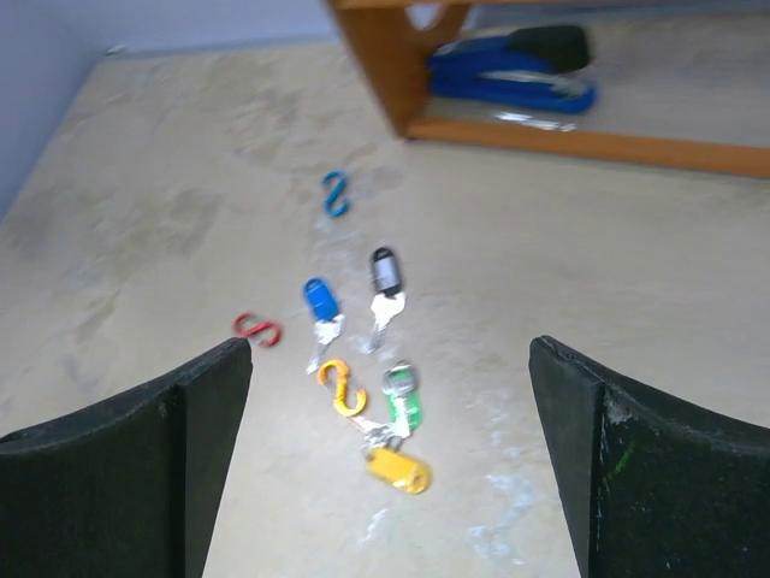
Question: If the blue stapler drifted to the right in the image and the red hook at column 256, row 329 didn't move, would the two get closer horizontally?
Answer: no

Question: Suppose the image were accidentally flipped horizontally. Would the yellow key at column 397, row 469 then show up to the left or right of the red hook at column 256, row 329?
Answer: left

Question: Should someone behind the camera, looking the same way, grab the blue stapler with their right or left hand to avoid reaching across their body?
Answer: right

Question: Scanning upward from the bottom edge of the image, which of the black key at column 383, row 272 or the orange hook at column 342, row 389 do you hit last?
Answer: the black key

Question: If a horizontal line sweeps up the photo from its bottom edge, which would it touch first, the black key at column 383, row 272 or the yellow key at column 397, row 469?
Answer: the yellow key

Question: Would a rule saying the gripper must be to the right of the blue key at column 319, row 301, in the camera's view, be satisfied?
Answer: yes

